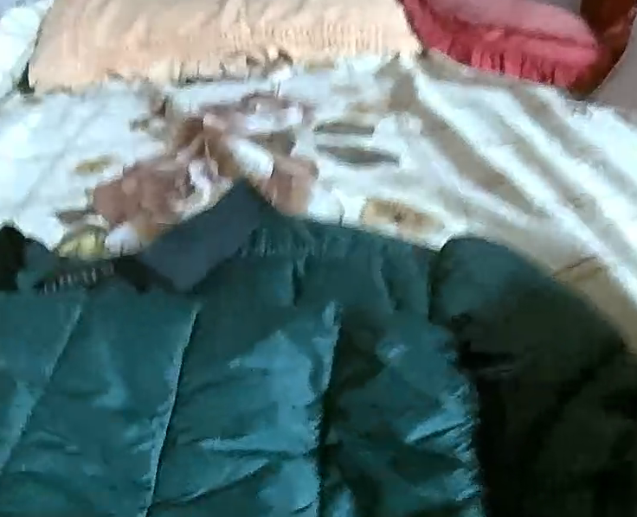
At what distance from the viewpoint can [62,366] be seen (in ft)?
0.519

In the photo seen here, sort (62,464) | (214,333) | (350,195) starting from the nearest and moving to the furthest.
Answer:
(62,464)
(214,333)
(350,195)

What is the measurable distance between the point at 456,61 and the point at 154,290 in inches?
28.13

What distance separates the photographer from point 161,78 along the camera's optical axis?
2.730 feet

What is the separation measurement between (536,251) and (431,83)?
311mm

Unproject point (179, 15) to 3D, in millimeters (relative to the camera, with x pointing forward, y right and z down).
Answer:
(828, -215, -432)

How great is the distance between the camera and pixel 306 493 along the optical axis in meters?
0.133

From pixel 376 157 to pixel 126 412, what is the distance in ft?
0.961

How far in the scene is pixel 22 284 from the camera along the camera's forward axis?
23.6 cm

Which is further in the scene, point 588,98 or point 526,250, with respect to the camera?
point 588,98

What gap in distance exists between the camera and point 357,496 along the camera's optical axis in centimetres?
13.4

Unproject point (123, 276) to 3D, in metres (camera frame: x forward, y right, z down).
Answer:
(0.221, -0.083, 0.005)

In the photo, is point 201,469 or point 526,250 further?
point 526,250

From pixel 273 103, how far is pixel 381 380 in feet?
1.315

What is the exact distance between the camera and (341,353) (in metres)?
0.170

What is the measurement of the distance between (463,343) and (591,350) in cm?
5.3

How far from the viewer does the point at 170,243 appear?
0.235m

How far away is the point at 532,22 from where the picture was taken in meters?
0.774

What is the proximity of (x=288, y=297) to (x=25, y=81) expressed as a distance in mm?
900

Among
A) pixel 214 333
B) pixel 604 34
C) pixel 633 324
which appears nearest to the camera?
pixel 214 333

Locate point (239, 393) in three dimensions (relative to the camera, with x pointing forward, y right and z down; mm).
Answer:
(153, -23, 40)

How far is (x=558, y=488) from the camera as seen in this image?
13.1cm

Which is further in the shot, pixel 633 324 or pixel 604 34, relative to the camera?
pixel 604 34
